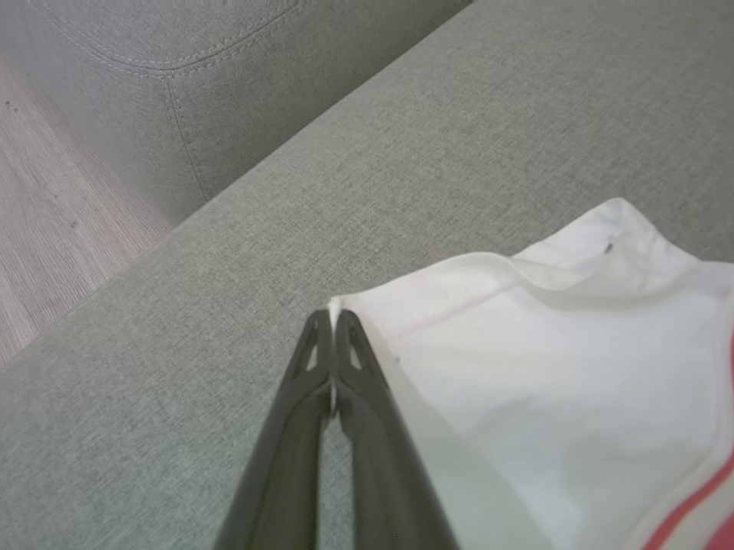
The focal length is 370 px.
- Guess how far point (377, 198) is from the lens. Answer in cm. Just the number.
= 15.9
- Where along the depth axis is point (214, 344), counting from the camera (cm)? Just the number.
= 13.6
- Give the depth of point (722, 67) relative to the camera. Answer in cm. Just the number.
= 17.7
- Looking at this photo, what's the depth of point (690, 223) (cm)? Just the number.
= 14.5
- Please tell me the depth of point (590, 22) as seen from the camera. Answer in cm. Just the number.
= 19.6
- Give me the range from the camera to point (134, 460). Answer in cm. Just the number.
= 12.0
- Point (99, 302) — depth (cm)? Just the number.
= 15.0
